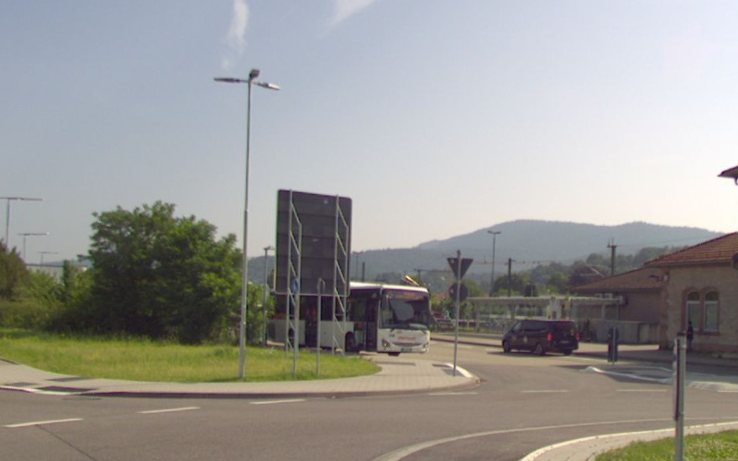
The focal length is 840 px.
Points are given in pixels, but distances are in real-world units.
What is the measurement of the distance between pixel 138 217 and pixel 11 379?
21928 mm

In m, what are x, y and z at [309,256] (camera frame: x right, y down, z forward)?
(-2.15, 0.96, 30.60)

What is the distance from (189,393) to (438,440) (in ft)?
31.1

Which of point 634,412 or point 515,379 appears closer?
point 634,412

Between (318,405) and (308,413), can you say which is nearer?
(308,413)

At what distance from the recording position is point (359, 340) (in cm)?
3571

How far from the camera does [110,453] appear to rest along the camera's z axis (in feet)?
34.7

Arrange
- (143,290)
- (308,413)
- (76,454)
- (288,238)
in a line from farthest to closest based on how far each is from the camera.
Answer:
1. (143,290)
2. (288,238)
3. (308,413)
4. (76,454)

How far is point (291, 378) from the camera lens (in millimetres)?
23178

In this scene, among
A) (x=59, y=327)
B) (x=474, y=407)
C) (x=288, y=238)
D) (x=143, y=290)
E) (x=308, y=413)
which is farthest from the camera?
(x=59, y=327)

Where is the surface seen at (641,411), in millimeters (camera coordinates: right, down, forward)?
(5856, 3755, 17469)

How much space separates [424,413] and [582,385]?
10.3m

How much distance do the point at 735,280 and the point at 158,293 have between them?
2760 centimetres

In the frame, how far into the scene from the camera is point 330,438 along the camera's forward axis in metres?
12.2

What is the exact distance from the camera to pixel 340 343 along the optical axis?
36950 mm

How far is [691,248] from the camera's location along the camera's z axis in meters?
43.9

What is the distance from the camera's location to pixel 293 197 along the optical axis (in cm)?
3039

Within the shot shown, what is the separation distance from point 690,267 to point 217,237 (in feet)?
78.8

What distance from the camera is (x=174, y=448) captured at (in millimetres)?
10971

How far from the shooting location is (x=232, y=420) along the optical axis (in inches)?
593

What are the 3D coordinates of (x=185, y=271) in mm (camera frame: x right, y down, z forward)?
(-8636, 1934, 40025)

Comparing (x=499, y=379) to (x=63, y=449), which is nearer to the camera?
(x=63, y=449)

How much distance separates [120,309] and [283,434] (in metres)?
31.8
